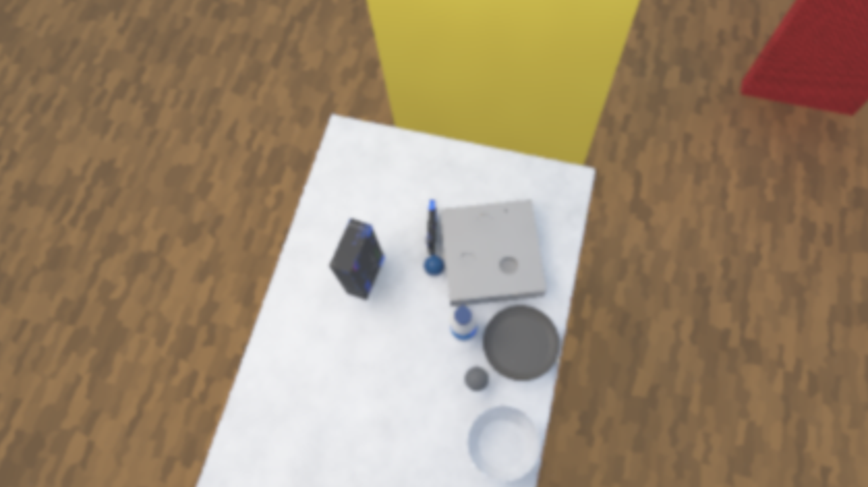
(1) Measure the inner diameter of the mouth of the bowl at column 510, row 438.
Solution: 0.114 metres
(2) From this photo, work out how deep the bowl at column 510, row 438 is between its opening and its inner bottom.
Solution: 0.049 metres
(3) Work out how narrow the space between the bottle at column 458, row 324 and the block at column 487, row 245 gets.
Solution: 0.018 metres
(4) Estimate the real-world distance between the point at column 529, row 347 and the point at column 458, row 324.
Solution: 0.150 metres
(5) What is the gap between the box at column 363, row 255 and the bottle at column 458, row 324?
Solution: 0.158 metres
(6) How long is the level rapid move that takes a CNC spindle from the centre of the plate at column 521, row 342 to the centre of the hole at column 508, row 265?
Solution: 0.135 metres
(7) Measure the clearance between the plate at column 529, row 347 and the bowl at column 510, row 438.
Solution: 0.051 metres
